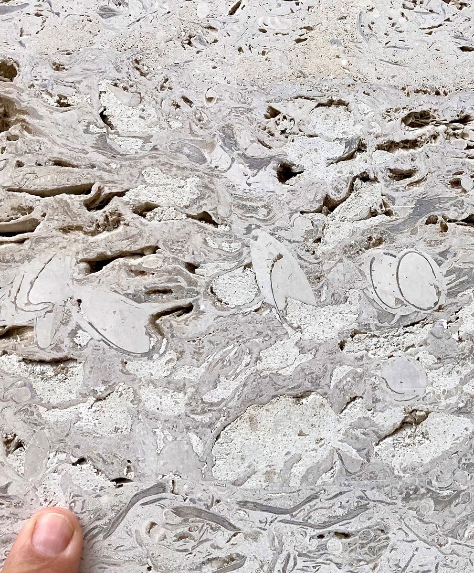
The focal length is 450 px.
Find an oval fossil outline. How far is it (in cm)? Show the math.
Position in the image: (398, 286)
Edge pixels: (370, 275), (444, 290)
Size in pixels = √((444 - 370)² + (290 - 275)²) = 76 px
Actual size ≈ 2.5 cm
Depth = focal length × actual size / size in pixels = 450 × 2.5 / 76 = 14.8 cm
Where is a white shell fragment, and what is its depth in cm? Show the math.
Position in the image: (405, 281)
Edge pixels: (369, 270), (445, 292)
Size in pixels = √((445 - 369)² + (292 - 270)²) = 79 px
Actual size ≈ 2.6 cm
Depth = focal length × actual size / size in pixels = 450 × 2.6 / 79 = 14.8 cm
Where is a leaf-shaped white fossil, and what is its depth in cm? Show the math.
Position in the image: (279, 272)
Edge pixels: (255, 237), (306, 303)
Size in pixels = √((306 - 255)² + (303 - 237)²) = 83 px
Actual size ≈ 2.7 cm
Depth = focal length × actual size / size in pixels = 450 × 2.7 / 83 = 14.6 cm
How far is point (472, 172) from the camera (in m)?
0.156
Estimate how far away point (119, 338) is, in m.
0.143
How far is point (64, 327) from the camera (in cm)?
14.3
